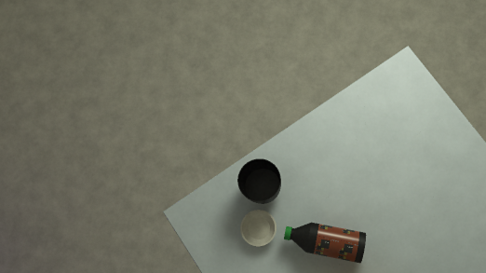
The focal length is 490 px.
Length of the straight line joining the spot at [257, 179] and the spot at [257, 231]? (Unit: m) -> 0.122 m.
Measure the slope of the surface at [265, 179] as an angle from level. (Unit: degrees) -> 0 degrees.
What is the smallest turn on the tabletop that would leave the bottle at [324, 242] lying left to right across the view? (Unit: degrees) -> 12 degrees.
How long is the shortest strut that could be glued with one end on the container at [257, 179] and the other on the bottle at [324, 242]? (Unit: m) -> 0.066 m.
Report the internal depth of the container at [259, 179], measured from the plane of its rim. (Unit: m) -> 0.089 m.
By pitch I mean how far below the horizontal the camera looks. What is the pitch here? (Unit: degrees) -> 74 degrees.
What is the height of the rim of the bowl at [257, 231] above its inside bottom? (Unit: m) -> 0.017 m.
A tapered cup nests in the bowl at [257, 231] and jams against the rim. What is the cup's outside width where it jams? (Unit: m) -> 0.075 m.
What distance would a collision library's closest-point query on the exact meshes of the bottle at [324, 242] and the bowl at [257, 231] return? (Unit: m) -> 0.021 m.
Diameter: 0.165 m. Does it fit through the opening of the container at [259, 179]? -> No.
